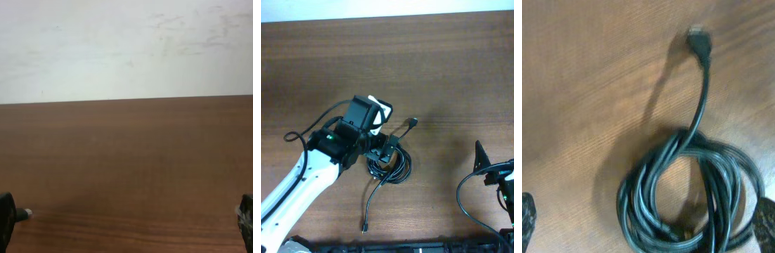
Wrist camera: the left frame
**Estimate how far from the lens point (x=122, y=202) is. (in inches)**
I'd estimate 12.6 in.

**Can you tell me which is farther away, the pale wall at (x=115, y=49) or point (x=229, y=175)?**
The pale wall at (x=115, y=49) is further.

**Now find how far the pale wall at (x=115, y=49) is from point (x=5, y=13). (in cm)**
Around 28.8 cm, point to point.

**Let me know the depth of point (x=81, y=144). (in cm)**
46.0 cm.

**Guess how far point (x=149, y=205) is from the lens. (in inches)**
About 12.2 in from the camera.

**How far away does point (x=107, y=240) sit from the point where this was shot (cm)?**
About 27.2 cm.

